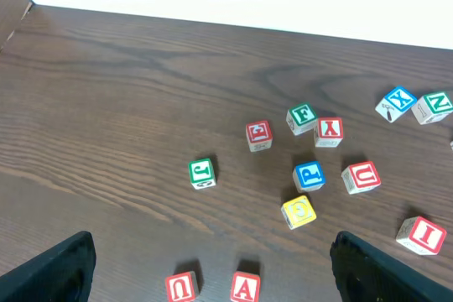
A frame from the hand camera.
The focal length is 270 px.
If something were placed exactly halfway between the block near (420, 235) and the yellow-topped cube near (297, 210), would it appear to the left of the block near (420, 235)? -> yes
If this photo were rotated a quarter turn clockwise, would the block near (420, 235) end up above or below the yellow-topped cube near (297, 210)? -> below
